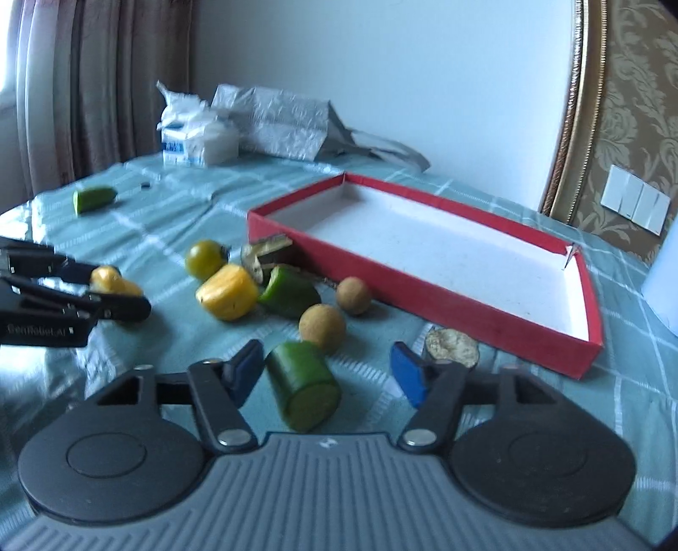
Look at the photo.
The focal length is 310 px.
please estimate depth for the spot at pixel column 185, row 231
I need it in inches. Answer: Depth: 12 in.
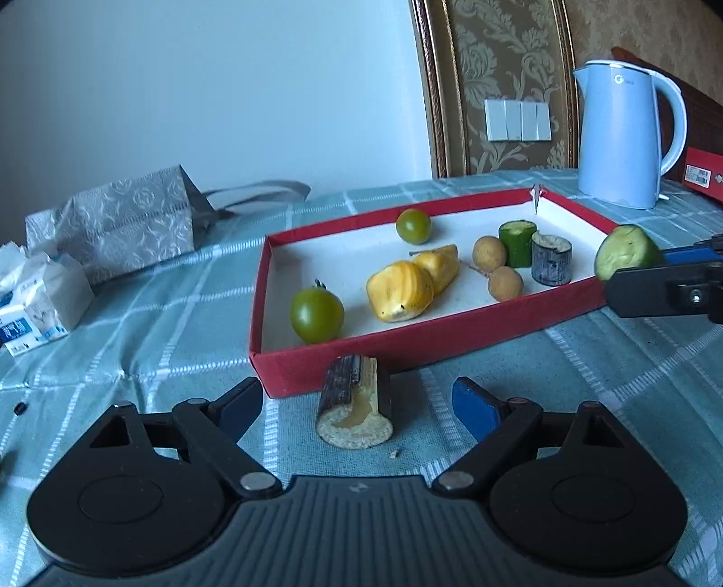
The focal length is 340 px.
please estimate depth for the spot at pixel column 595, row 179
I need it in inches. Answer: Depth: 16 in.
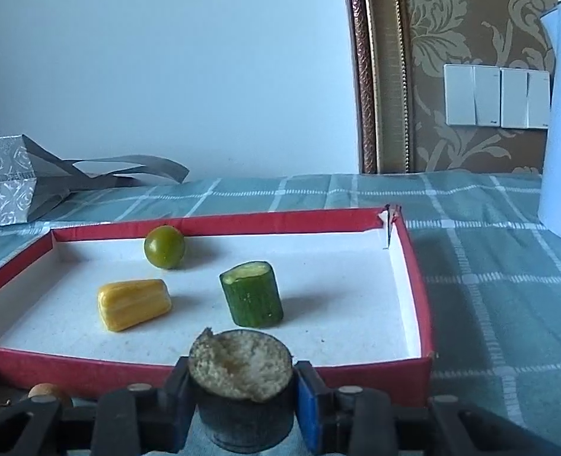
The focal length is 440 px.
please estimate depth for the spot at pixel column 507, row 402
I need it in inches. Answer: Depth: 7 in.
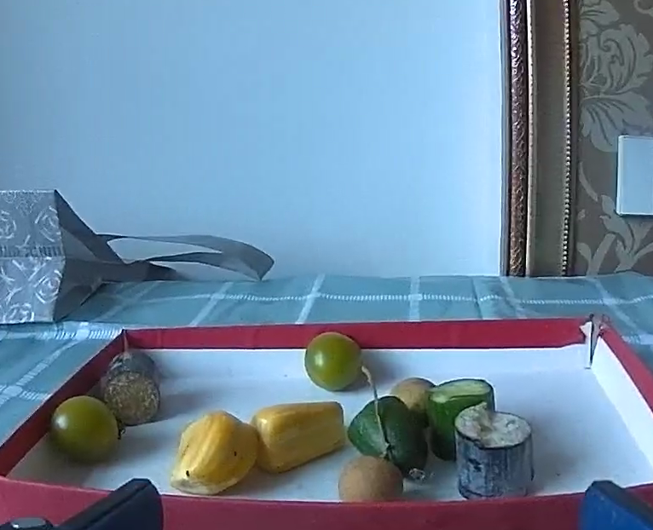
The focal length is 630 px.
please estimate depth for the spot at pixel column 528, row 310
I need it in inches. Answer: Depth: 20 in.
